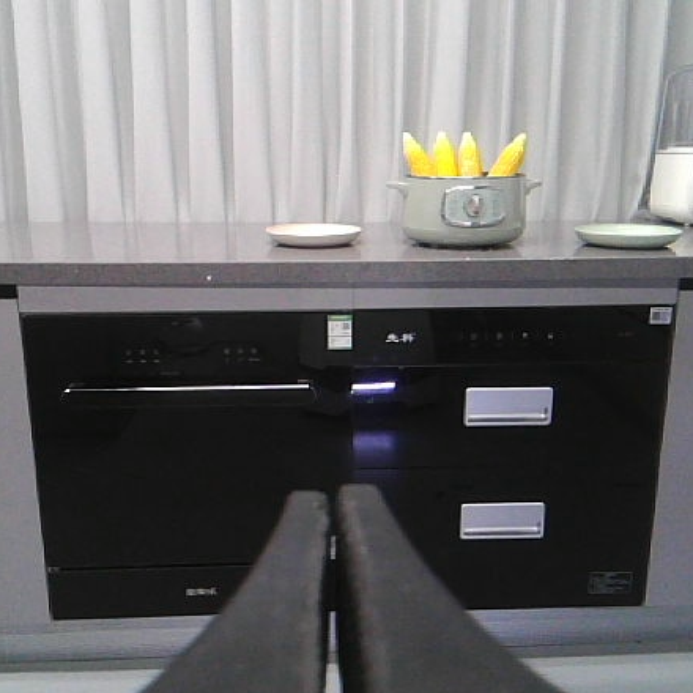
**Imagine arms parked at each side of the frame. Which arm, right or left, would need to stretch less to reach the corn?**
right

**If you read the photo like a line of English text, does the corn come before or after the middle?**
after

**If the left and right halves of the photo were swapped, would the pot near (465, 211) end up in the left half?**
yes

